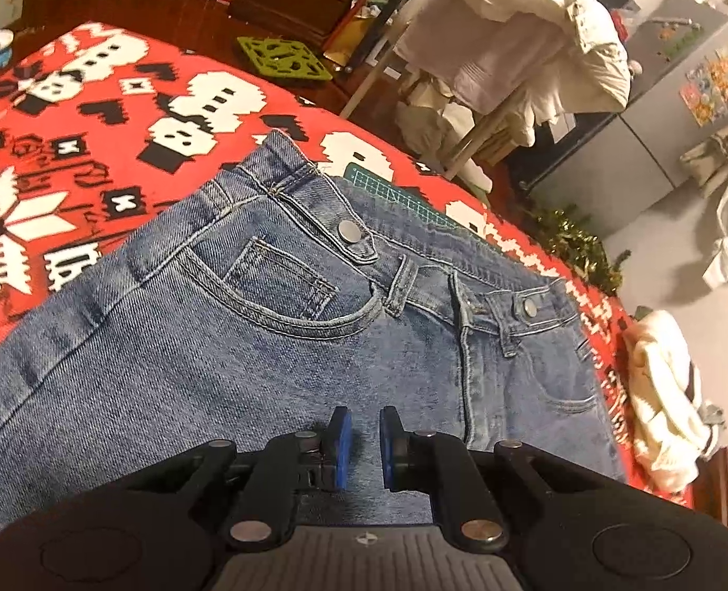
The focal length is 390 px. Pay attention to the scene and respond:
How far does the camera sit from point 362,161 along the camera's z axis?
331 millimetres

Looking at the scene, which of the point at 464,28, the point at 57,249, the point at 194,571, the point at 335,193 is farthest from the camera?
the point at 464,28

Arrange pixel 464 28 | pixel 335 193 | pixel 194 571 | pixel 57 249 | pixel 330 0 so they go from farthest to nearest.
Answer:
1. pixel 330 0
2. pixel 464 28
3. pixel 335 193
4. pixel 57 249
5. pixel 194 571

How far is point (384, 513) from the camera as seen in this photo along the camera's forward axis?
175 mm

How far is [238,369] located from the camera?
6.92 inches

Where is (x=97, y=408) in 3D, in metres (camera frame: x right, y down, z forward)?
(-0.116, 0.046, 0.136)

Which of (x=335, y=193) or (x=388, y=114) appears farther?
(x=388, y=114)

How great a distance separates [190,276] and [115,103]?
17.2cm

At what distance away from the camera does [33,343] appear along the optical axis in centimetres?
13.0

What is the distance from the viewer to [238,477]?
0.272ft

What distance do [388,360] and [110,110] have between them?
0.27 meters

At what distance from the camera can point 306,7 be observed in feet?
4.33

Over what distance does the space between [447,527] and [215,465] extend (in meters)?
0.05

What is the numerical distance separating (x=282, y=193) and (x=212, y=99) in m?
0.13

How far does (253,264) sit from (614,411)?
389mm

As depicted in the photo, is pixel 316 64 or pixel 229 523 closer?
pixel 229 523

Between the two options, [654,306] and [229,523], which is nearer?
[229,523]

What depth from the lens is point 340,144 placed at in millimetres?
328

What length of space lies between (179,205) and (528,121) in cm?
94.7

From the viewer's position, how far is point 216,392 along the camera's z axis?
0.17m

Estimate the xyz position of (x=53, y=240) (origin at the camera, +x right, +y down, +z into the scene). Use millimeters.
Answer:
(-170, -34, 164)

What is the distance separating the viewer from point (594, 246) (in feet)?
5.12

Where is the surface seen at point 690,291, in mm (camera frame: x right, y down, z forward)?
(1368, -48, 1225)
